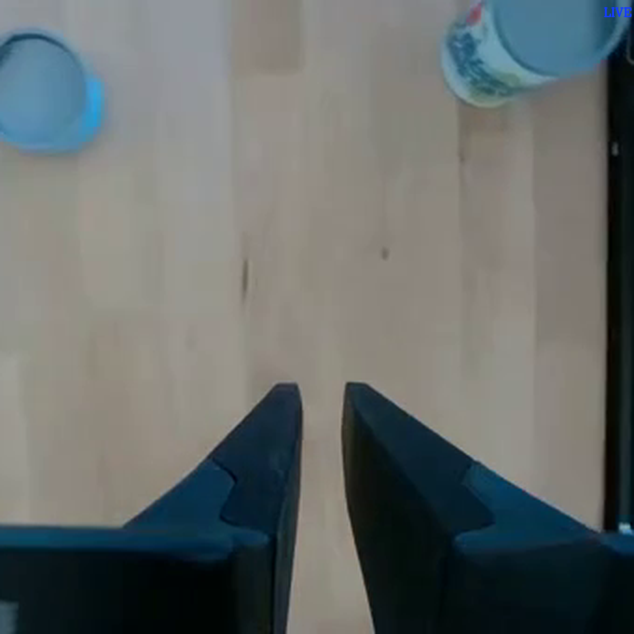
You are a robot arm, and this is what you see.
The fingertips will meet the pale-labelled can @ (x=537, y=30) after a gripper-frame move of 12.6 centimeters right, 8.2 centimeters up and 23.1 centimeters forward.
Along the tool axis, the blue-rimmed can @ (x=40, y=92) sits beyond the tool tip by 26.5 centimeters.
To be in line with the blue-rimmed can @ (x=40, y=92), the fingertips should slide 13.7 centimeters left.
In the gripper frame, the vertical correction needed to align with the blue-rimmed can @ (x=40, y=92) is 5.2 centimeters up.
